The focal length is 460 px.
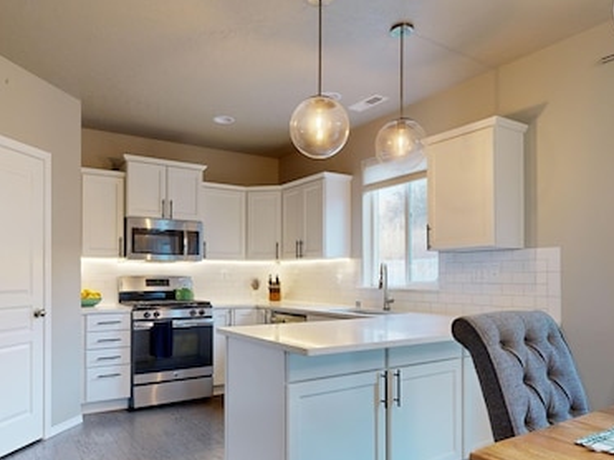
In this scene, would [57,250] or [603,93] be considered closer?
[603,93]

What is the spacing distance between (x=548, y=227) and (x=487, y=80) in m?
1.19

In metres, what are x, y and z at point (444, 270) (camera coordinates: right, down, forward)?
(1.09, 0.34, 3.71)

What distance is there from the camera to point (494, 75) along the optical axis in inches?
138

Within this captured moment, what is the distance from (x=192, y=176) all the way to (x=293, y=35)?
2.30 m

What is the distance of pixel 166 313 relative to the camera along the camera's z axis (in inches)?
168

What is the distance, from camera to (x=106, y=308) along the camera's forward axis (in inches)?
163

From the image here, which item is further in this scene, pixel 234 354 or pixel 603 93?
pixel 603 93

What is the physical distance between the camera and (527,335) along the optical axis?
147 cm

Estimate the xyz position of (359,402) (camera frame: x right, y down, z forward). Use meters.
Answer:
(0.26, 0.87, 2.24)

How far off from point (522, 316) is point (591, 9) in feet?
6.99

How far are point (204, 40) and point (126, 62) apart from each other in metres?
0.67

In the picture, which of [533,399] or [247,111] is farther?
[247,111]

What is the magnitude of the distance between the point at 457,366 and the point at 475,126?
1587mm

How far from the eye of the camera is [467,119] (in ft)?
12.0

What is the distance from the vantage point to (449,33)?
9.73 ft

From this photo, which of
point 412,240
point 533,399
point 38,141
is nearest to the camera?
point 533,399

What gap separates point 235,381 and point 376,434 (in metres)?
0.78

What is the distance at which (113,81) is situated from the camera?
142 inches

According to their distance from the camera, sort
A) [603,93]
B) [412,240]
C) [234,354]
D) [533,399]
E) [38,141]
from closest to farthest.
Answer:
[533,399]
[234,354]
[603,93]
[38,141]
[412,240]

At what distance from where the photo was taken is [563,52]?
308 cm

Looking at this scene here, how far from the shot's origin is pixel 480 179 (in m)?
3.15

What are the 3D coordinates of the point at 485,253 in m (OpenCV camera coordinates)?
(1.30, 0.19, 3.44)
